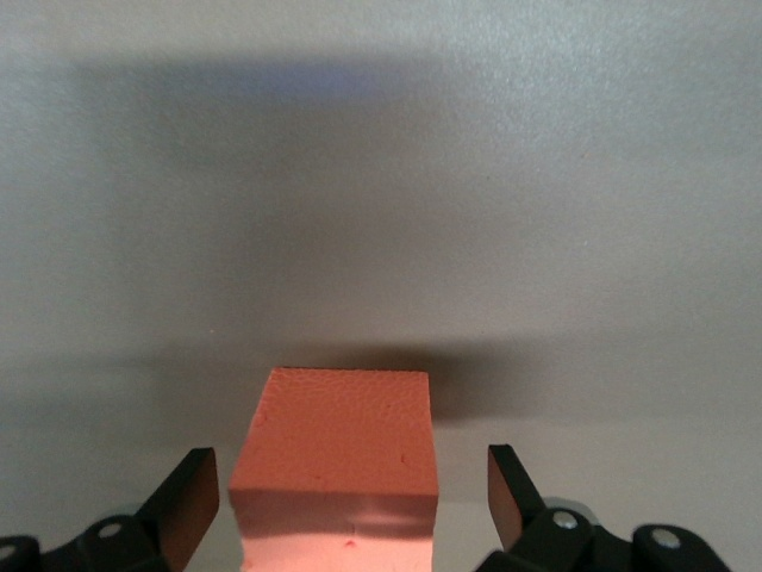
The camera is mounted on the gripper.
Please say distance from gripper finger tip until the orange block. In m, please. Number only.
0.039
